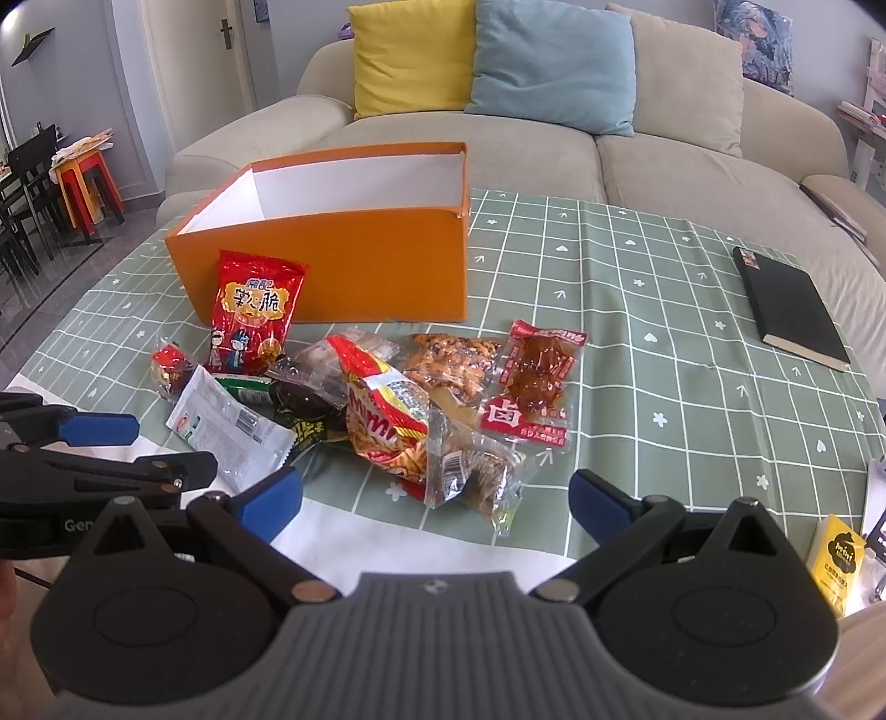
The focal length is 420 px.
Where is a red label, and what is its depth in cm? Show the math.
Location: (503, 416)
Edges: (484, 409), (566, 432)
Apparent size = sqrt((566 - 484)**2 + (432 - 409)**2) = 85 px
Physical size ~ 6.1 cm
Distance = focal length * physical size / apparent size = 420 * 6.1 / 85 = 30.1 cm
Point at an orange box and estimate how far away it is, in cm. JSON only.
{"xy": [374, 218], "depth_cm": 30.5}
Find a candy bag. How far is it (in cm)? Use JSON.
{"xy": [389, 409], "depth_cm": 21.9}
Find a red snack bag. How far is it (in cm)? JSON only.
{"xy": [256, 296], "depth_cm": 33.3}
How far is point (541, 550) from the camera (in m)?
0.233
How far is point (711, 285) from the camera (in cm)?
41.3
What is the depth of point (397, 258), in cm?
33.3
